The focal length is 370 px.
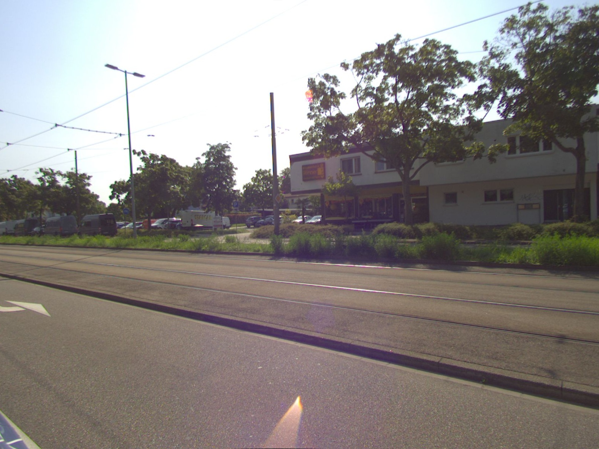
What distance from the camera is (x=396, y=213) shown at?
3124 centimetres

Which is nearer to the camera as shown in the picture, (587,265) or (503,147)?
(587,265)

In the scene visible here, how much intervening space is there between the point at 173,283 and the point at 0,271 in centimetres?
882

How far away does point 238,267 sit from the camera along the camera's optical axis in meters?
11.6

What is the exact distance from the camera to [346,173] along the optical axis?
29637 millimetres

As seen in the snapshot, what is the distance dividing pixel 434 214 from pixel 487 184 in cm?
416

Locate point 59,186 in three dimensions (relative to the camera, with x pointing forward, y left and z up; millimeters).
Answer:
(50649, 33675, 5229)

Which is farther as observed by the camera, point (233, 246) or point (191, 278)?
point (233, 246)

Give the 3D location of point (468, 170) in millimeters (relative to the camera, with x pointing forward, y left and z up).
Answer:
(26053, -11502, 3577)

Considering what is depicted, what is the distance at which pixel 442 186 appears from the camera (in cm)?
2901

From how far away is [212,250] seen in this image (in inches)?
628

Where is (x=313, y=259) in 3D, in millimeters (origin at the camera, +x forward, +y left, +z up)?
(12636, -468, -1148)

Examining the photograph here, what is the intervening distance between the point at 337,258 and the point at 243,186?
5076cm

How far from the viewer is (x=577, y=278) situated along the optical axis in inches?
310

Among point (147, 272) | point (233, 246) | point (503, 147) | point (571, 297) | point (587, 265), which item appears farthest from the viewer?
point (503, 147)

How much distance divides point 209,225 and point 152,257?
29895 mm

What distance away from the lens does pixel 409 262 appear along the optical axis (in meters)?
10.9

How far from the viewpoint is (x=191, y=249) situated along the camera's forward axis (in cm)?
1698

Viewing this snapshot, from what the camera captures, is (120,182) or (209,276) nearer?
(209,276)

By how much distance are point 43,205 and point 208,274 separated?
49814 millimetres

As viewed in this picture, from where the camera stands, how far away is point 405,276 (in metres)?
8.86

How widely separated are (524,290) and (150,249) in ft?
54.5

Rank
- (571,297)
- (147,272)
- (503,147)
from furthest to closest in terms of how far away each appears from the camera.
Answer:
(503,147)
(147,272)
(571,297)
